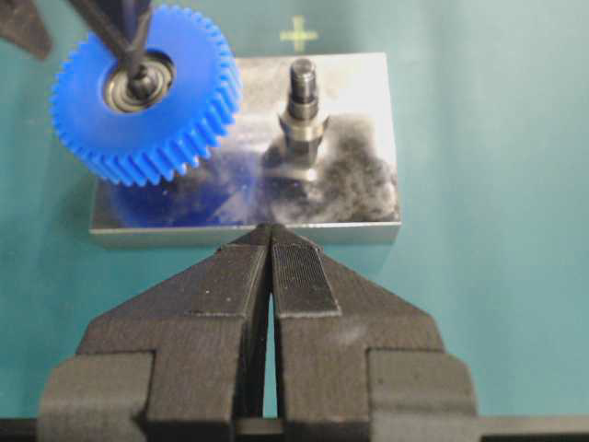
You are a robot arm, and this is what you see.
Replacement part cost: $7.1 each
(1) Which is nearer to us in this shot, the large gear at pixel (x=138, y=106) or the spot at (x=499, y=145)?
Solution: The large gear at pixel (x=138, y=106), I think.
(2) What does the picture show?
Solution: A blue gear is held by a dark tool over a shiny metal block with an upright post on a green surface, with closed gripper fingers in front.
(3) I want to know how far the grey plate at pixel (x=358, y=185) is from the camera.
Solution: Estimated at 11.1in.
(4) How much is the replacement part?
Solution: $7.1 each
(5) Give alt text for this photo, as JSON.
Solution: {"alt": "A toothed wheel held above a metal block with an upright threaded post, with dark gripper fingers in the foreground"}
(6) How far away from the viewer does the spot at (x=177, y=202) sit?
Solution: About 11.1in.
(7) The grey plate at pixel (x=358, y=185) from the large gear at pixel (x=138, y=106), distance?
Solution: approx 4.2in
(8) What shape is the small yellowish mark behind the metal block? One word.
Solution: Cross
